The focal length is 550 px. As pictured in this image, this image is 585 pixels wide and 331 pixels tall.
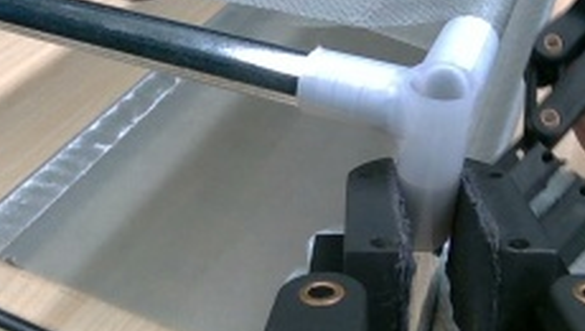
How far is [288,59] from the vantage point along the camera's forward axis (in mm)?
92

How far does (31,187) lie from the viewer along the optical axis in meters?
0.37

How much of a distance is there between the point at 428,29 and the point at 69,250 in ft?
0.94

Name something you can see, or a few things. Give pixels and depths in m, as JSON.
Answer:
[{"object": "white plastic corner connector", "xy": [436, 92], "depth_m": 0.083}]

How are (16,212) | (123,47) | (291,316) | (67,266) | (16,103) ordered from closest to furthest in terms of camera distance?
(291,316), (123,47), (67,266), (16,212), (16,103)

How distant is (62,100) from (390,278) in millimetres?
407

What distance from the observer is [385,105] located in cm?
8.8

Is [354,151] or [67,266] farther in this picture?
[354,151]

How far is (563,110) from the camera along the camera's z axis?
5.42 inches

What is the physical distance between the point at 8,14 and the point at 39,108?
348 mm

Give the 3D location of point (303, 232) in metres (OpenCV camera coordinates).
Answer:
(0.008, 0.039, 0.320)

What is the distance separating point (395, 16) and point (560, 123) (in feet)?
0.22

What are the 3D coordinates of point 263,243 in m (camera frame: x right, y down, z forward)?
(-0.015, 0.044, 0.319)

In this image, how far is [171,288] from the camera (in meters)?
0.30

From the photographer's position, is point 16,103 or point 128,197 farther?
point 16,103

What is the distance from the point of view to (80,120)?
0.41 m

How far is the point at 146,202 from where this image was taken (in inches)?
13.81

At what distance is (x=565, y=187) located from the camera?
0.441ft
